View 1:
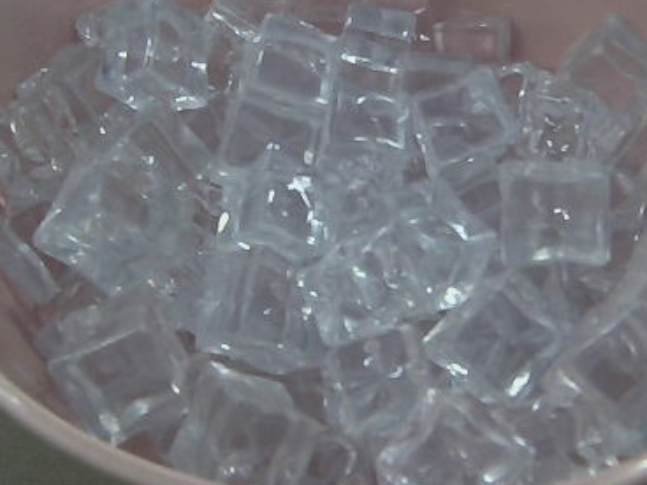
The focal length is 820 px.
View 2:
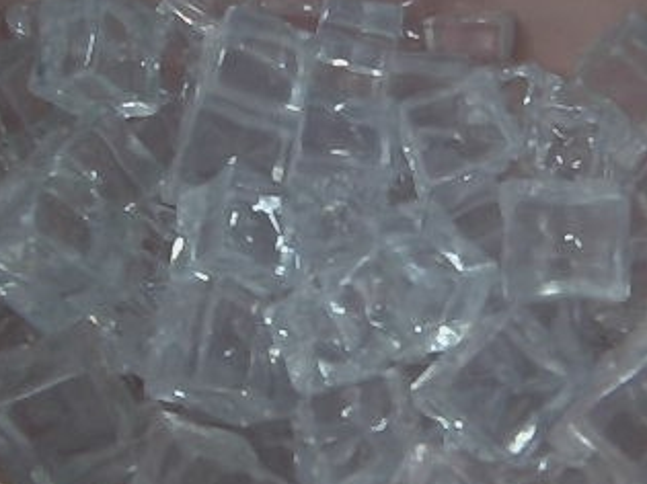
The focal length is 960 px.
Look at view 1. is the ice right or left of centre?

right

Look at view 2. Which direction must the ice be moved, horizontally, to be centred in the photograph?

left

